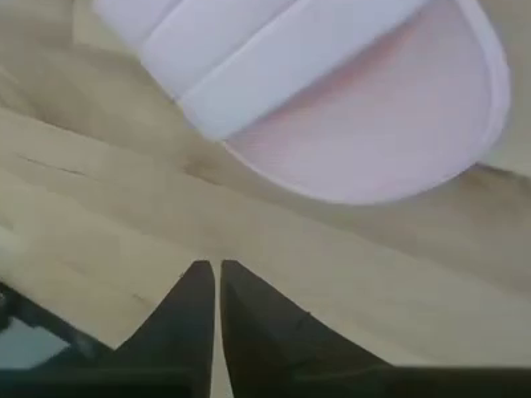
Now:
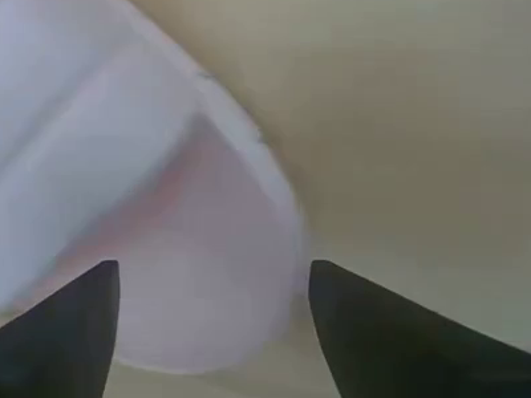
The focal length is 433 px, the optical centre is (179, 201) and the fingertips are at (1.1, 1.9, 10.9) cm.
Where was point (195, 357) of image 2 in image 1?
[352, 189]
